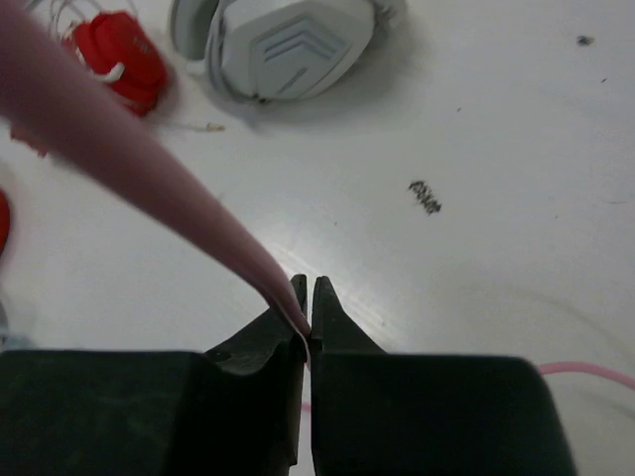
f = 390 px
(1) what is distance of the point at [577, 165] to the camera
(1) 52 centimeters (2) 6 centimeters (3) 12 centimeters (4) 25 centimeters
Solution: (4) 25 centimeters
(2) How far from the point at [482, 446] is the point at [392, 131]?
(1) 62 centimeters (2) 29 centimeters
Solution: (2) 29 centimeters
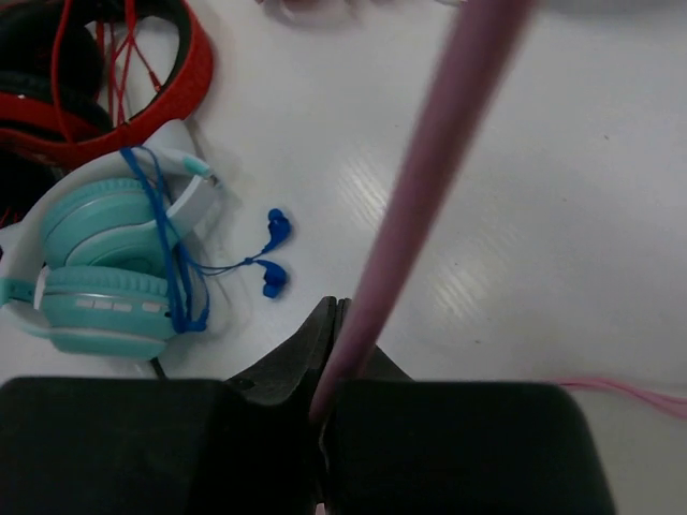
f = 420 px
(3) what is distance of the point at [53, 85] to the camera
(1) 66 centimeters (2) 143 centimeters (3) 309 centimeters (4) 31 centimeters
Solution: (4) 31 centimeters
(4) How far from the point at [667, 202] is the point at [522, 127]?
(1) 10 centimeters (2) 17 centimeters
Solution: (1) 10 centimeters
